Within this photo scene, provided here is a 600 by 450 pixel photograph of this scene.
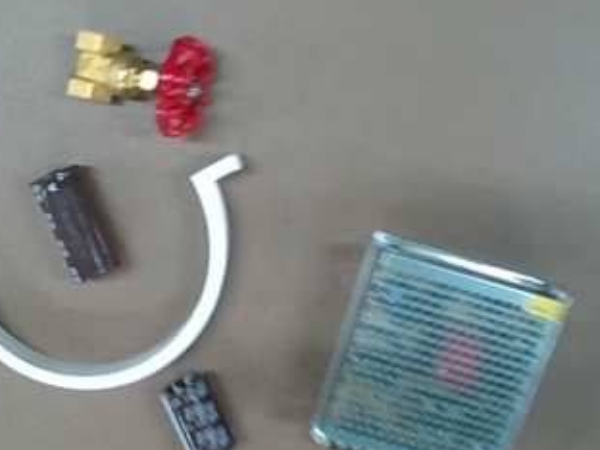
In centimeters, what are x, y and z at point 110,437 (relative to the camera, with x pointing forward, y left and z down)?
(43.9, 11.6, 13.0)

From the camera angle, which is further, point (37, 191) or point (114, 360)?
point (114, 360)

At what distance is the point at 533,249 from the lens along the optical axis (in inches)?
17.27

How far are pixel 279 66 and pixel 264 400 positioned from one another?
19.3 cm

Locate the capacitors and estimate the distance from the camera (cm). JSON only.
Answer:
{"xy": [197, 418], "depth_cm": 41.9}

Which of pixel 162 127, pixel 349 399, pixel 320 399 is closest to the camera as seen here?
pixel 162 127

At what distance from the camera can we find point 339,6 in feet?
1.361

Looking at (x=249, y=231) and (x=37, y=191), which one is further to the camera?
(x=249, y=231)

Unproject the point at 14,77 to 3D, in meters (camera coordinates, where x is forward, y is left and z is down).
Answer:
(0.408, 0.159, -0.082)

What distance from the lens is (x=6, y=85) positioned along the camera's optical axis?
40.9 cm

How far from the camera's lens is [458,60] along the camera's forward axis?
423 mm

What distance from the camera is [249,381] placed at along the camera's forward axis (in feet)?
1.442

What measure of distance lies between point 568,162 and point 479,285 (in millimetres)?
91

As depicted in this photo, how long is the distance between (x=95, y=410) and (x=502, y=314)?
0.794 ft

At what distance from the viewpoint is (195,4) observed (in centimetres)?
41.0

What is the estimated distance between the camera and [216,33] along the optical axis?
1.354 feet

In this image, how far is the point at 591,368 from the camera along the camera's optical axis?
0.450 meters

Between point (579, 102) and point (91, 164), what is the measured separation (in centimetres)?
27.1
